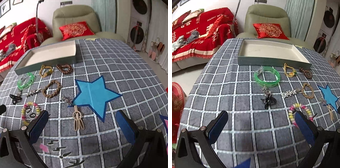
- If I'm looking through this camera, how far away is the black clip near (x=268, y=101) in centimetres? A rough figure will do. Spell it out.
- eighteen centimetres
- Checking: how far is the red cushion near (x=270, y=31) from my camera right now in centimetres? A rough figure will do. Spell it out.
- eighty-five centimetres
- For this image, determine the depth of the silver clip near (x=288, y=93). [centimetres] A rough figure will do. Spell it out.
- nineteen centimetres
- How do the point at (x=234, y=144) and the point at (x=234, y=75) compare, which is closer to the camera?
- the point at (x=234, y=144)
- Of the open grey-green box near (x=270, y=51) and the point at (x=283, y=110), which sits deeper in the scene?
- the open grey-green box near (x=270, y=51)
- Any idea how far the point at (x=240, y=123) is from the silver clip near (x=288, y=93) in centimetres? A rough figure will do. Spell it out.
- fourteen centimetres
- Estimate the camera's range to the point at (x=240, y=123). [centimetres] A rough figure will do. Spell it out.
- fourteen centimetres
